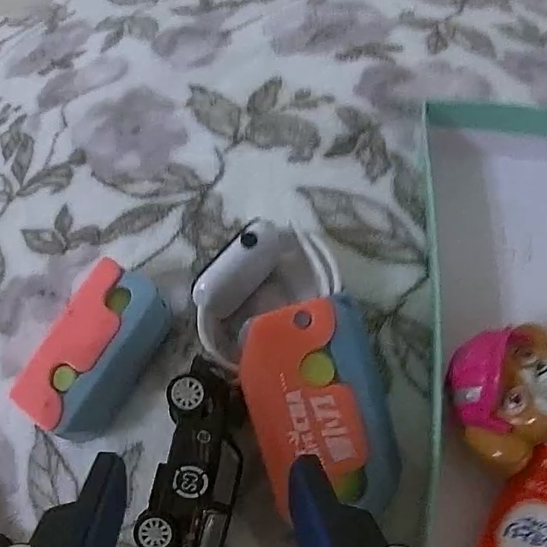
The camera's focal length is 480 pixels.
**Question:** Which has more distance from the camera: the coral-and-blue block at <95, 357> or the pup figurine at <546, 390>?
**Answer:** coral-and-blue block

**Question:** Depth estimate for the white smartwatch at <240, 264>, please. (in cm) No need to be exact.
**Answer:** 16

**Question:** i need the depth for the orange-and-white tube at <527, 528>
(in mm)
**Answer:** 111

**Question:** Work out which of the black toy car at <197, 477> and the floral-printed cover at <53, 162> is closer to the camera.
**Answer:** black toy car

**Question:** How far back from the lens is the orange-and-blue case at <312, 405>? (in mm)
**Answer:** 136

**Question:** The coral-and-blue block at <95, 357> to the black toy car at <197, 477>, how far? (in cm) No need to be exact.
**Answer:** 6

